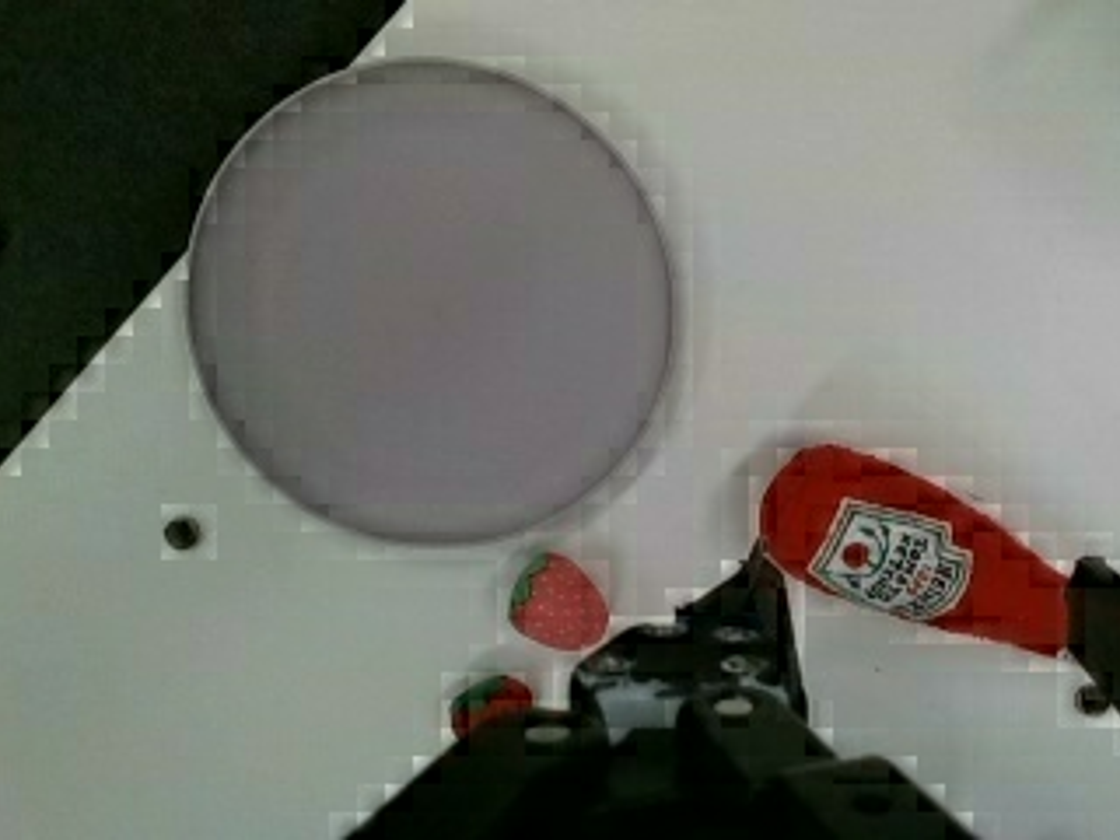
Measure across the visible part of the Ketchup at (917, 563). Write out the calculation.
Physical size ≈ 6.5 cm
Edges: (898, 616), (944, 491)
Apparent size = sqrt((944 - 898)^2 + (616 - 491)^2) = 133 px
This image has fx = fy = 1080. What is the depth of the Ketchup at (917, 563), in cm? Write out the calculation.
Distance = focal length * physical size / apparent size = 1080 * 6.5 / 133 = 52.8 cm
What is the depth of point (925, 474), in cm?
53.2
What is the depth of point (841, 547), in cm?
52.2
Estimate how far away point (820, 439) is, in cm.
53.4
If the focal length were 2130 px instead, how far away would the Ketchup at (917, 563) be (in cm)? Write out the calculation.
Distance = focal length * physical size / apparent size = 2130 * 6.5 / 133 = 104.1 cm
